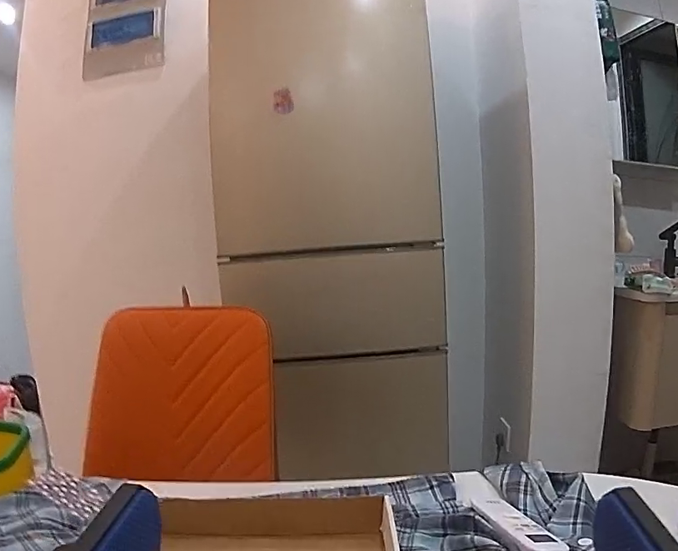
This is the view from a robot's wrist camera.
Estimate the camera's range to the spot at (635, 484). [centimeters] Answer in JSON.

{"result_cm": 46.7}

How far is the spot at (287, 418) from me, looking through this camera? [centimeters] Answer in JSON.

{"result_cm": 119.4}

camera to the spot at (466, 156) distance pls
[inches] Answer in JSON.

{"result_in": 65.7}

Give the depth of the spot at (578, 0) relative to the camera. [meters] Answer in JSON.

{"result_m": 1.169}

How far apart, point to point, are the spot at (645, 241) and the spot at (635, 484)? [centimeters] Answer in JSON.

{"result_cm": 147.6}

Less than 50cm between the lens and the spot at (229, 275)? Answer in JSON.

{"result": false}

